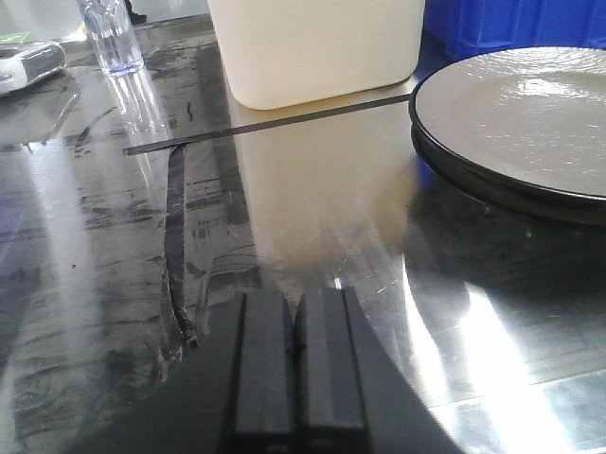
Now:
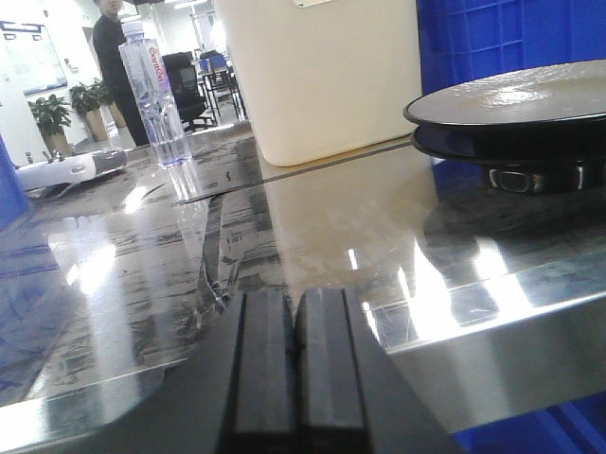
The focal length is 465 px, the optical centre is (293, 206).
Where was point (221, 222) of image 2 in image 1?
[184, 198]
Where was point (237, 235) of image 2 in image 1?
[204, 225]
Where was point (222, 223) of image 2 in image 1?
[185, 200]
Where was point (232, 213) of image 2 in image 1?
[197, 183]
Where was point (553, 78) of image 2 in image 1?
[579, 68]
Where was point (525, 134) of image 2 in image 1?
[555, 199]
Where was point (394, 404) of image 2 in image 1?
on the gripper
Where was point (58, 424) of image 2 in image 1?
out of view
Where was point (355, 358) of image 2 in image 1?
on the gripper
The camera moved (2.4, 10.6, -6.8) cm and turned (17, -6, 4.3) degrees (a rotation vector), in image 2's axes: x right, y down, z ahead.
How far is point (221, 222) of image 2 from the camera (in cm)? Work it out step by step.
Match in image 1: (184, 198)
Lens distortion: small
Without the rotation = (184, 198) rotated by (-17, 6, -4.3) degrees = (236, 345)
Disparity in y = 345 - 222 = 123 px
Pixels from centre = 345 - 206 = 139 px
Depth = (focal length · move down - pixels from centre · move ahead) / disparity = (465 · 10.6 - 139 · (-6.8)) / 123 = (4929 - (-945.2)) / 123 = 5874.2 / 123 = 47.8 cm
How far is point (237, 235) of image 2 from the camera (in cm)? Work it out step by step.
Match in image 1: (204, 225)
Lens distortion: small
Without the rotation = (204, 225) rotated by (-17, 6, -4.3) degrees = (257, 373)
Disparity in y = 373 - 235 = 138 px
Pixels from centre = 373 - 206 = 167 px
Depth = (focal length · move down - pixels from centre · move ahead) / disparity = (465 · 10.6 - 167 · (-6.8)) / 138 = (4929 - (-1135.6)) / 138 = 6064.6 / 138 = 43.9 cm
